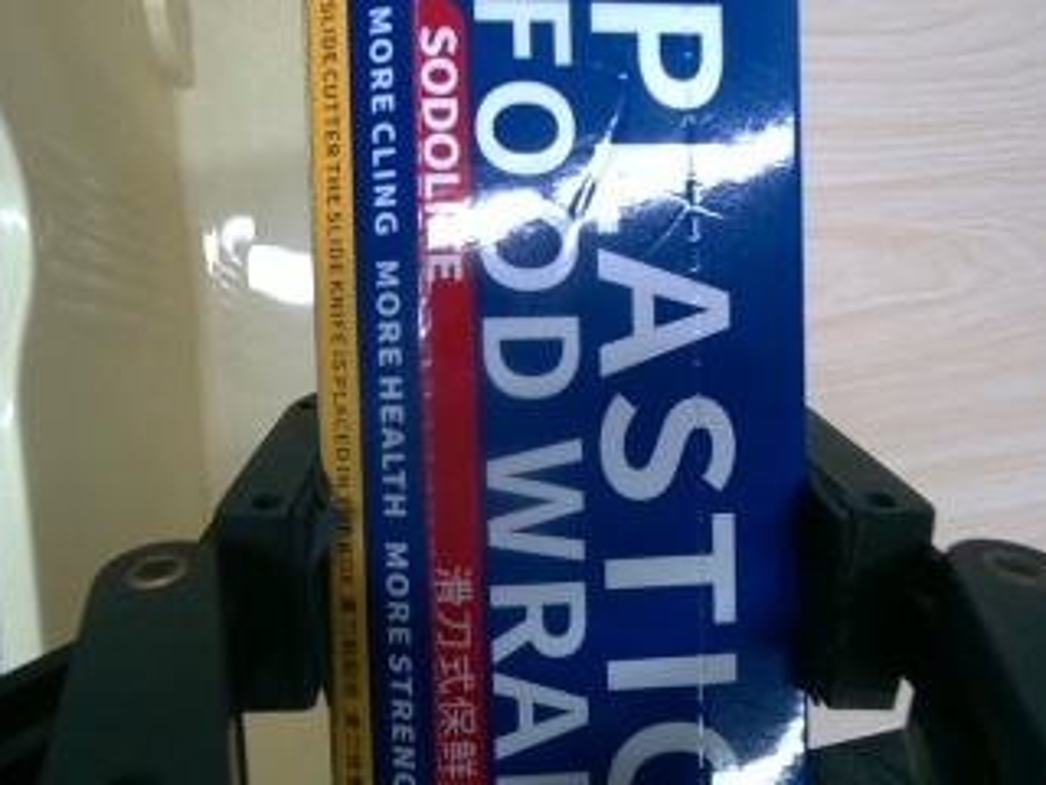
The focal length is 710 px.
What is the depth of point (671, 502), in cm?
8.1
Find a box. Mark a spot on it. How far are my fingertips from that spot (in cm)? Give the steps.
Where the fingertips would meet: pixel (538, 433), depth ≈ 11.2 cm
Box: pixel (557, 168), depth ≈ 7.9 cm
Forward = object depth − fingertip depth = 7.9 − 11.2 = -3.3 cm
Right of the fingertips ≈ -0.1 cm
Down from the fingertips ≈ -3.2 cm
Distance = √(forward² + right² + down²) = √((-3.3)² + (-0.1)² + (-3.2)²) = 4.6 cm
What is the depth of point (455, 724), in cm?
8.0
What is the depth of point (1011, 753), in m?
0.052
